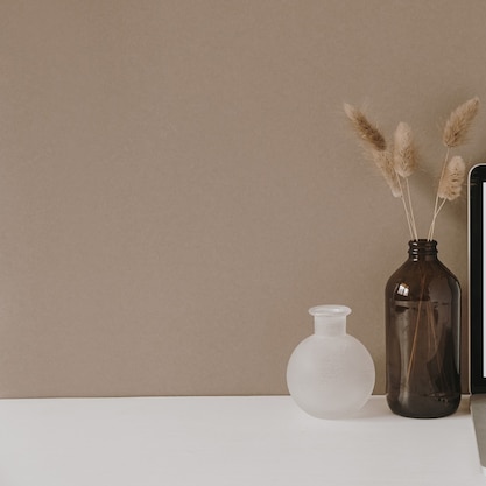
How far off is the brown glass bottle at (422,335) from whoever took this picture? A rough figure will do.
1.14m.
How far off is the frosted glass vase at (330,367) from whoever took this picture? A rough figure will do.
1.11m.
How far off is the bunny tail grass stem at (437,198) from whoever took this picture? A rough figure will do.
1.18m.
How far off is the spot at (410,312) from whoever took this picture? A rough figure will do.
1.13m.
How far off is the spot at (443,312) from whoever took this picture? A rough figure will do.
1.13m.
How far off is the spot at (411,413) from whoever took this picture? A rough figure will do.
1.13m.
